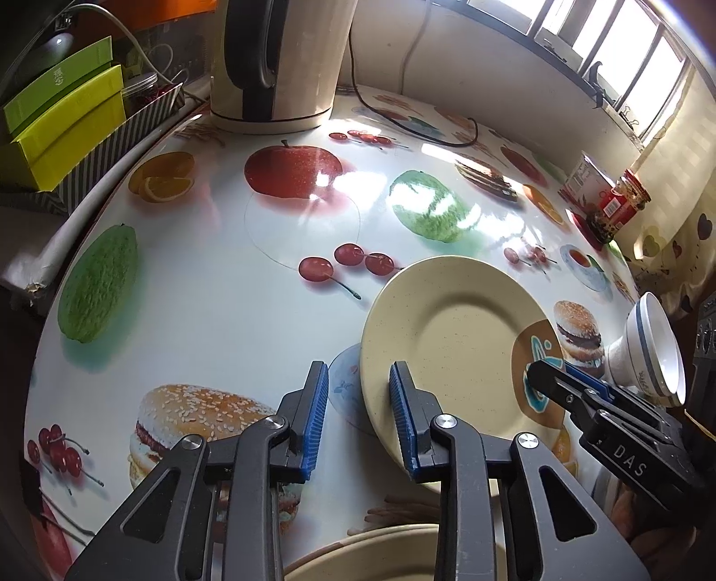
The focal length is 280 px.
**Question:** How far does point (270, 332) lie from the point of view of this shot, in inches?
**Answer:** Its depth is about 5.5 inches.

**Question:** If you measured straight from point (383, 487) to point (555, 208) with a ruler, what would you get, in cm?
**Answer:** About 40.9 centimetres, straight-line.

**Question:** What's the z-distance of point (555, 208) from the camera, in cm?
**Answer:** 30.9 centimetres from the camera.

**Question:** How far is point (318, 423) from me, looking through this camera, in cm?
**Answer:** Looks like 9.1 centimetres.

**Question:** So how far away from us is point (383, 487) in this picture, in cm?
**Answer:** It's 11.3 centimetres away.

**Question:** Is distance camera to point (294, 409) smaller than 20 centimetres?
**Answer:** yes

